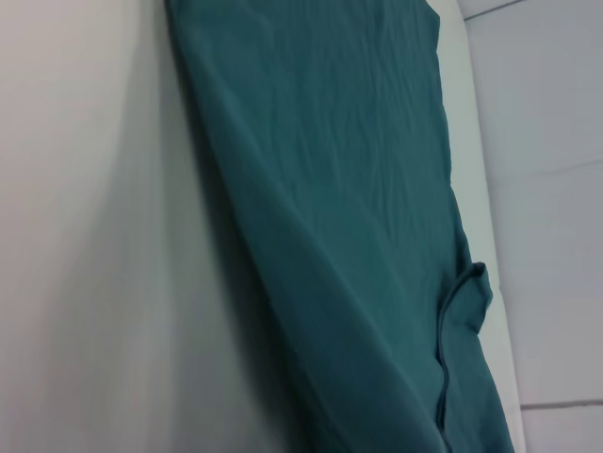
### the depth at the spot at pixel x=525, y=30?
approx. 107.6 centimetres

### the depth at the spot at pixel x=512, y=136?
approx. 101.5 centimetres

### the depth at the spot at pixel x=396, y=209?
approx. 46.2 centimetres

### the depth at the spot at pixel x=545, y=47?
approx. 104.3 centimetres

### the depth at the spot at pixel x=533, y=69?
approx. 104.0 centimetres

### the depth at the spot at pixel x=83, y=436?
approx. 15.7 centimetres

